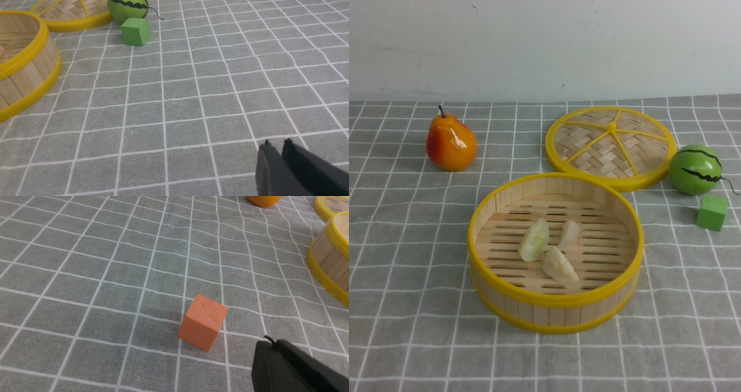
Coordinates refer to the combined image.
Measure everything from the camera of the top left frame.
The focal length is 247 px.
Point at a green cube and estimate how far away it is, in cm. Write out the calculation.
Position in the image: (135, 31)
Endpoints: (121, 32), (149, 32)
Apparent span = 149 - 121 = 28 px
Physical span ~ 4.9 cm
Depth = focal length * physical span / apparent span = 247 * 4.9 / 28 = 43.2 cm
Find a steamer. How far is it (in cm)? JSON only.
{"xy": [30, 68], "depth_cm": 32.5}
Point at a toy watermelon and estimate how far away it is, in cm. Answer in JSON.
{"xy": [128, 9], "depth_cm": 45.5}
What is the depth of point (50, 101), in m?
0.342
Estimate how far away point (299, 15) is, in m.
0.479
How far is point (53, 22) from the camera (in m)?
0.488
